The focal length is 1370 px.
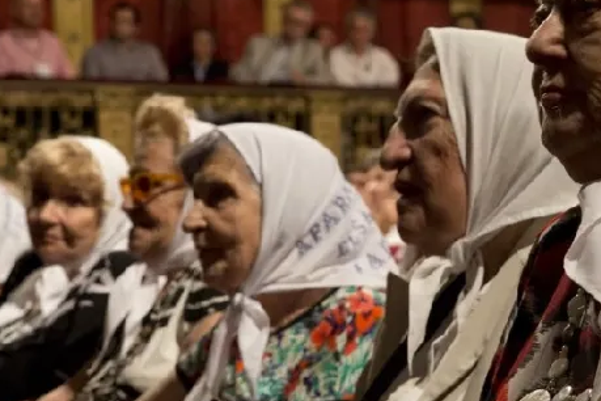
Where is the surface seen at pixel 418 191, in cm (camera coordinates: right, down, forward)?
(20, -1, 229)

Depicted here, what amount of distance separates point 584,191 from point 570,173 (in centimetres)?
5

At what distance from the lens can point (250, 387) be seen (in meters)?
2.70

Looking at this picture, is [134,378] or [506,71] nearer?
[506,71]

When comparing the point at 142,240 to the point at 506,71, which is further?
the point at 142,240

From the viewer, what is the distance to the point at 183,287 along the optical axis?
345 centimetres

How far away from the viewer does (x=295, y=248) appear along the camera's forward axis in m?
2.81

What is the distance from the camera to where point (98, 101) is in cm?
859

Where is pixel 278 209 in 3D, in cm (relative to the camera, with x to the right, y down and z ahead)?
(-5, 2, 287)

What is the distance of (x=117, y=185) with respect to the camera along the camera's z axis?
13.8 ft

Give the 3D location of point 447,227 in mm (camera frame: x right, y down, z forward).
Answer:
(243, 45, 2263)

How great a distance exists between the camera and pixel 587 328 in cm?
152

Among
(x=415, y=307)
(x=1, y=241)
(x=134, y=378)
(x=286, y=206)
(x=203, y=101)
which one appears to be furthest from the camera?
(x=203, y=101)

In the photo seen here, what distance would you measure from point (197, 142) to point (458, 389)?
1120mm

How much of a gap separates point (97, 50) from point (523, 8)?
12.2ft

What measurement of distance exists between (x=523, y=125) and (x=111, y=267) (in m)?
1.94

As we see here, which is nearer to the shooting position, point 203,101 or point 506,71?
point 506,71

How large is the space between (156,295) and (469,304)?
64.8 inches

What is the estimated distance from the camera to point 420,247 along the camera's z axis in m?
2.32

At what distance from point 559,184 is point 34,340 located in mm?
2152

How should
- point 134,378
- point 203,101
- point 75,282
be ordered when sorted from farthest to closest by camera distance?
1. point 203,101
2. point 75,282
3. point 134,378

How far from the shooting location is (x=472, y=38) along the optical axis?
232 centimetres

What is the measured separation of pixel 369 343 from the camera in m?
2.58
